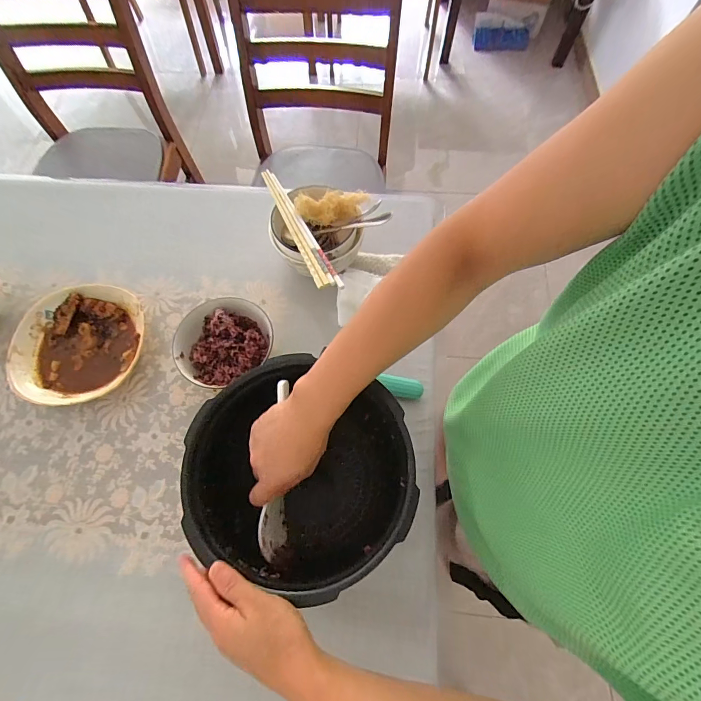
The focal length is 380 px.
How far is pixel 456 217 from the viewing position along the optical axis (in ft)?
0.930

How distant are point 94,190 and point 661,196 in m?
0.868

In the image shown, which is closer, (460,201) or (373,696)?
(373,696)

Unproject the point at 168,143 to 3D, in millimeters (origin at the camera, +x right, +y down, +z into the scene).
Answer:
(-610, -690, 1265)

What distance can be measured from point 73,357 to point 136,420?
0.481 feet

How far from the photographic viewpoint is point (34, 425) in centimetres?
53.7

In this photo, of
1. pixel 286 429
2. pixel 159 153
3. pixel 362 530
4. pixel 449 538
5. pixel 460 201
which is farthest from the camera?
pixel 460 201

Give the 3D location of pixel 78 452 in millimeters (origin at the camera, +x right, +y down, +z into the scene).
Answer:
(-387, 145, 521)

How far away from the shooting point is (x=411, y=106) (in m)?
1.967

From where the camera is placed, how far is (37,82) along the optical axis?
3.689 ft

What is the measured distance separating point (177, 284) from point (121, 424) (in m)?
0.241

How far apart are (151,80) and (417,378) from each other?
1.186m

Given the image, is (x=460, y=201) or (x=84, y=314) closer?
(x=84, y=314)

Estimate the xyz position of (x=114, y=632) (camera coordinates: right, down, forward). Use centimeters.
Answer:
(-28.4, 34.1, 43.6)

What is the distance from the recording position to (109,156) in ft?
4.057

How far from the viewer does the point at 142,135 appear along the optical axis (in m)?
1.230

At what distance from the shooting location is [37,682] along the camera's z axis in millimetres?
412

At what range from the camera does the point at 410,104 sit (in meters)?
1.960

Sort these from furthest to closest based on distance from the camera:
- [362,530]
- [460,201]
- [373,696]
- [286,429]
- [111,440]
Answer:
[460,201], [111,440], [362,530], [286,429], [373,696]

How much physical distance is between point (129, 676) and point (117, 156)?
1406mm

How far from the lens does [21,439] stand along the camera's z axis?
52.7 cm

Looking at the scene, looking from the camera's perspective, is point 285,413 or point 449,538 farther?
point 449,538

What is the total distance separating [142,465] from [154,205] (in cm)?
47.4
